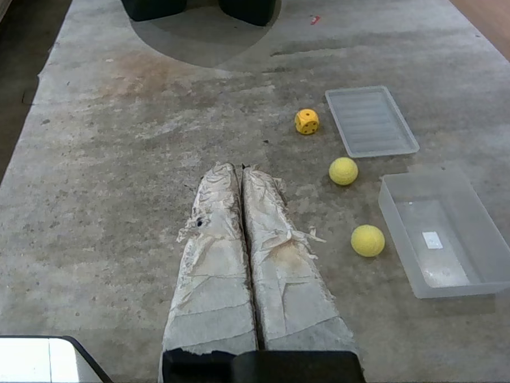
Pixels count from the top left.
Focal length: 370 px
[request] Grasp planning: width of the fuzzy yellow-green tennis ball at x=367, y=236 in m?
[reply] The breadth of the fuzzy yellow-green tennis ball at x=367, y=236 is about 0.064 meters.
